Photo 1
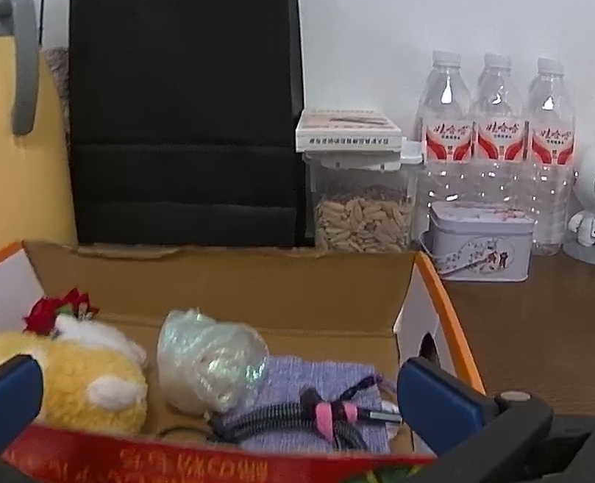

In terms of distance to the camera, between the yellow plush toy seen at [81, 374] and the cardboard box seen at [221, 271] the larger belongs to the cardboard box.
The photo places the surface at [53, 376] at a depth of 0.247 metres.
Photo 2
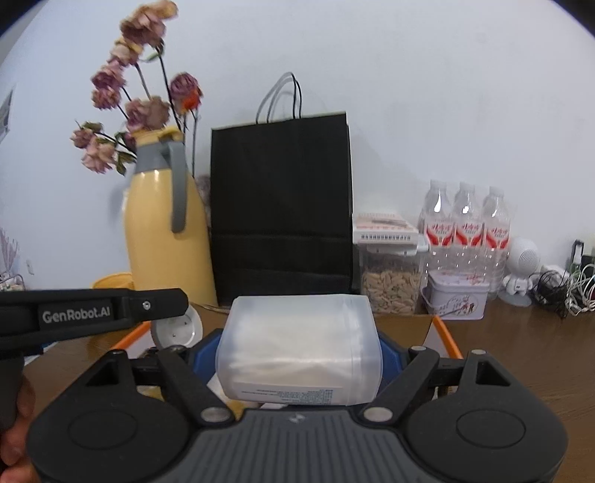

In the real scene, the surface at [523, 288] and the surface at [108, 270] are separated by 1.125 metres, point to point.
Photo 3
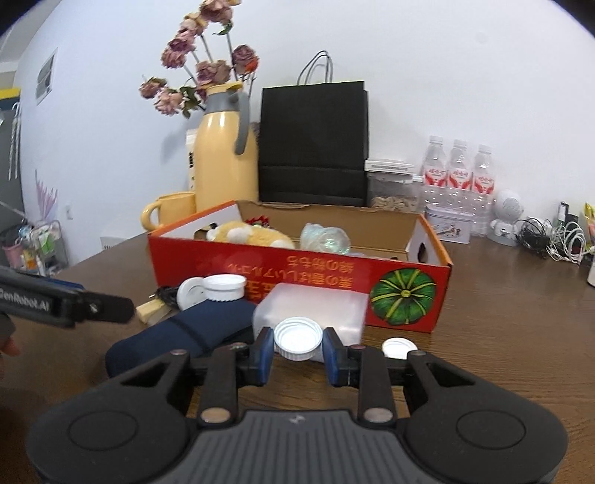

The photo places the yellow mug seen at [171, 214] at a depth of 0.540 metres.
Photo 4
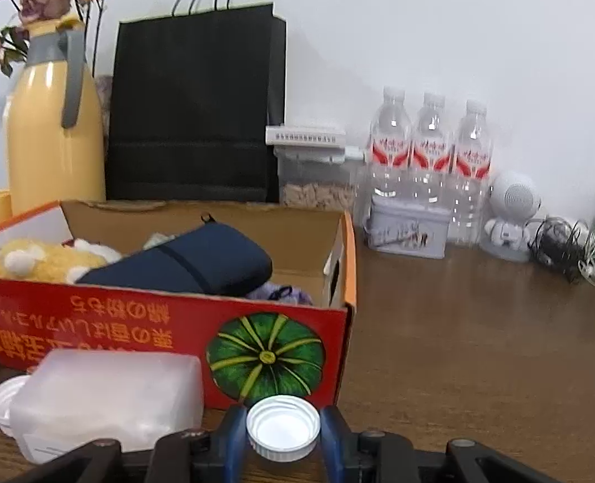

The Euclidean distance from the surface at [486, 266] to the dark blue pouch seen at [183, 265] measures 0.409 metres.
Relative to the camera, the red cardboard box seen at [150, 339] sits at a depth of 0.196 metres.
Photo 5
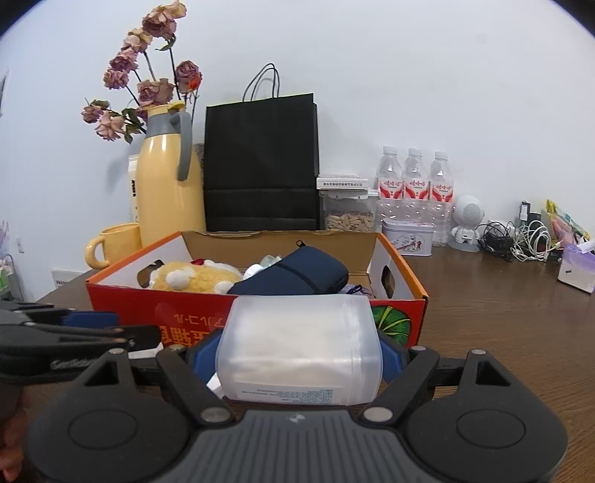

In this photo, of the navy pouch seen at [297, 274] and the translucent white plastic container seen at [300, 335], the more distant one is the navy pouch.
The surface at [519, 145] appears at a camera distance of 0.503 metres.
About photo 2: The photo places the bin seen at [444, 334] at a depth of 0.243 metres.
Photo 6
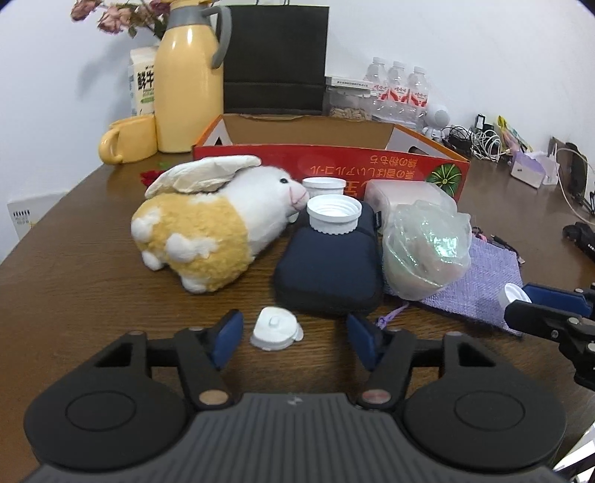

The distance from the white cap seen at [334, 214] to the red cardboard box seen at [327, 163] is 0.097 metres.
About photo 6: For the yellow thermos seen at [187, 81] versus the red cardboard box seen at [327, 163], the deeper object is the yellow thermos.
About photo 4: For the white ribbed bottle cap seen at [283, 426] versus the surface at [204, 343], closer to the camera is the white ribbed bottle cap seen at [283, 426].
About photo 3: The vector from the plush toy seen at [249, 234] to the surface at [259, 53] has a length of 0.642 metres.
